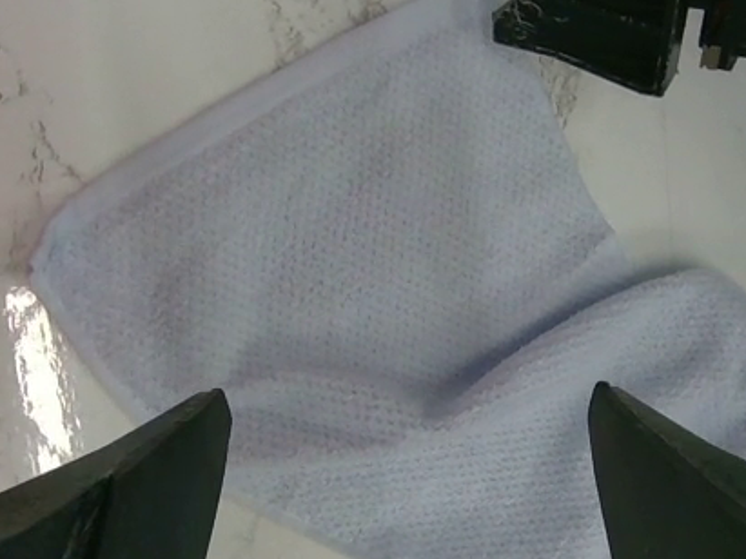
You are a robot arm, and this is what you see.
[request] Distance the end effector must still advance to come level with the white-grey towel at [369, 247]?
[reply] Still 144 mm.
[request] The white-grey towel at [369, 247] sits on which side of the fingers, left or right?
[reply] left
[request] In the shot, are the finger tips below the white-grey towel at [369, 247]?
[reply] Yes.
